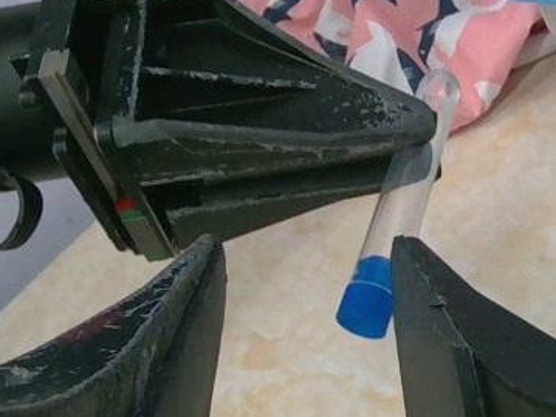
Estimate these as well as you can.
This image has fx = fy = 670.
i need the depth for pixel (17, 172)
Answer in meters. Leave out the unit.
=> 0.212
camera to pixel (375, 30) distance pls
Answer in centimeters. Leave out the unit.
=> 52.3
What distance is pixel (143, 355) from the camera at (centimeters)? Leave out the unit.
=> 8.6
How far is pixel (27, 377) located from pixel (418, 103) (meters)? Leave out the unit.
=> 0.137
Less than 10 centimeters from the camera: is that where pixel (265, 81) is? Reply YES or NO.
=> NO
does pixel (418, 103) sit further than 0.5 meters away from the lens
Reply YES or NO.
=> NO
